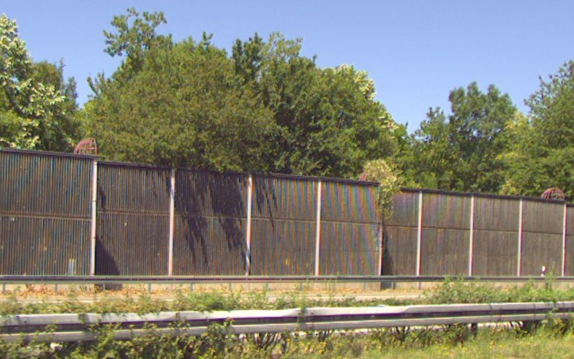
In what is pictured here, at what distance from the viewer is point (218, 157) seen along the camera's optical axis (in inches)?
1294

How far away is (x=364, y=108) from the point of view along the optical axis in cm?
6949

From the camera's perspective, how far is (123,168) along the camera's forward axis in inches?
1222

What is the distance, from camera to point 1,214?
26.6 m

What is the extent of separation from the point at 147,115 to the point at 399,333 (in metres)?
25.0

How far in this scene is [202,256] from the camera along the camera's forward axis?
1295 inches

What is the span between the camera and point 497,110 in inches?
3006

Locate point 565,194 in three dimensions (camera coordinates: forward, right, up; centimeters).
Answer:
(5641, 1995, -121)

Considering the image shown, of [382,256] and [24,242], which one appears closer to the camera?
[24,242]

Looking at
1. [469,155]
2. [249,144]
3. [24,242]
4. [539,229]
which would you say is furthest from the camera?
[469,155]

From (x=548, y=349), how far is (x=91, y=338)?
6875 mm

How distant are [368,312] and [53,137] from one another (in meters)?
40.5

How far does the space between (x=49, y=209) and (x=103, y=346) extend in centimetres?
2106

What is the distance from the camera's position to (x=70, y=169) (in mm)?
28024

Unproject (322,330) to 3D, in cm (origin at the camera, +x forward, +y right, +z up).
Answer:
(1026, 49, -206)

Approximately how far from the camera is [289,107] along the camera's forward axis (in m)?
39.2

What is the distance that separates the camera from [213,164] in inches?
1285

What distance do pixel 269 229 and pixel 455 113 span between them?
47420 millimetres

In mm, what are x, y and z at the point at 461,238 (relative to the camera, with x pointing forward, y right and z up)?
(44199, 10058, -3434)

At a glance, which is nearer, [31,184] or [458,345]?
[458,345]

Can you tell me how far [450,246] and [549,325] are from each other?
31.2m

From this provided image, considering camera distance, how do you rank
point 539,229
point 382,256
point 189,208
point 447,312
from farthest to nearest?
1. point 539,229
2. point 382,256
3. point 189,208
4. point 447,312

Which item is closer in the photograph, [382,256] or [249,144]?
[249,144]
